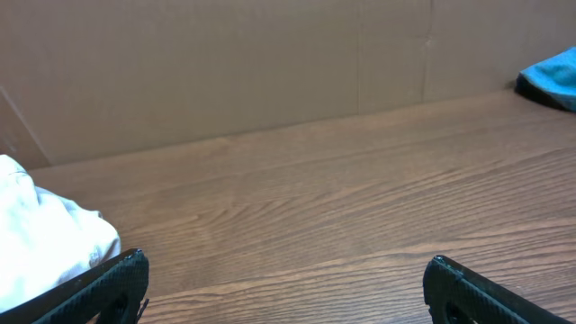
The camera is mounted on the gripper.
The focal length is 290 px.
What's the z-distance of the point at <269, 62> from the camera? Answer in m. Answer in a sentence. The picture puts the point at <269, 62> at a depth of 0.56 m.
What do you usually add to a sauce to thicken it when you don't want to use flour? Cornstarch mixed with cold water
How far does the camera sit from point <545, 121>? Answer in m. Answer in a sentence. The estimated depth of point <545, 121> from the camera is 0.50 m.
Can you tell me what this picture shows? It shows a brown wood-grain surface with a plain brown panel behind it, white crumpled material at the left, a bit of blue material at the upper right, and two dark gripper fingers at the bottom.
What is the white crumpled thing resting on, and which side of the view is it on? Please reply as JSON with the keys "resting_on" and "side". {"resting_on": "brown wood-grain surface", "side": "left"}
